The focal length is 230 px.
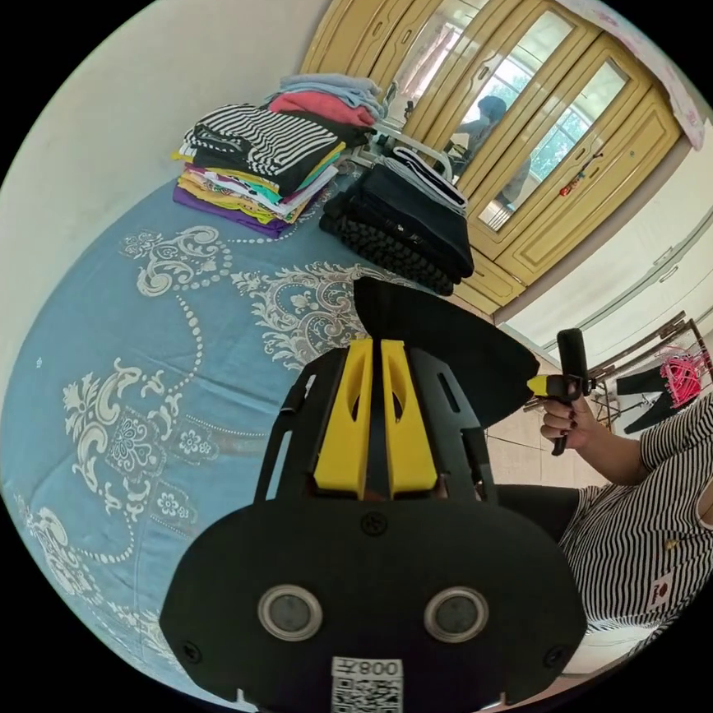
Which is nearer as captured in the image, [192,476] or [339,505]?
[339,505]

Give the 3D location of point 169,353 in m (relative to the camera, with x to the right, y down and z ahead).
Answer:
(-0.352, -0.004, 0.357)

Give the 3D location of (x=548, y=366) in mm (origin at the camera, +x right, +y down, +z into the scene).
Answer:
(1911, 110, 1812)

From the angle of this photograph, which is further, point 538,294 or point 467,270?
point 538,294

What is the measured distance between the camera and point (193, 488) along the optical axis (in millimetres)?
284

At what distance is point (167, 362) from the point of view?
349mm

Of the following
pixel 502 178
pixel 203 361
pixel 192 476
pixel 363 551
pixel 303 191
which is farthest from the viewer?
pixel 502 178

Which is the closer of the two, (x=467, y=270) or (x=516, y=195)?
(x=467, y=270)

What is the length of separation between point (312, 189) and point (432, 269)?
42.4cm

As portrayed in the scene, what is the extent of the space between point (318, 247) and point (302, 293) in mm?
171

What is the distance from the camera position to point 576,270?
100.5 cm

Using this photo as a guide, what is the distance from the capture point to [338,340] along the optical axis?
1.570 ft

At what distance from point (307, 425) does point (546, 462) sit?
6.887 ft

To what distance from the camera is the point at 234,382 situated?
38.0 cm

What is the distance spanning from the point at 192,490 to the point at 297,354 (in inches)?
12.18

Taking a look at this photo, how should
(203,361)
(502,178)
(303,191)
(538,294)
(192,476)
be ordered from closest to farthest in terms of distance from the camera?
(192,476)
(203,361)
(303,191)
(502,178)
(538,294)

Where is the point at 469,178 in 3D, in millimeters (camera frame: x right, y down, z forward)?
(586, -947, 915)

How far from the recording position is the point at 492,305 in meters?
1.619

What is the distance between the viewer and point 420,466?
0.065m

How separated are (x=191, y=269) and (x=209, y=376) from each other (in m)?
0.269

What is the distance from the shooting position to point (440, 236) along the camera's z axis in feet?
1.763

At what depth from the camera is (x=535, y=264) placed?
119.5cm
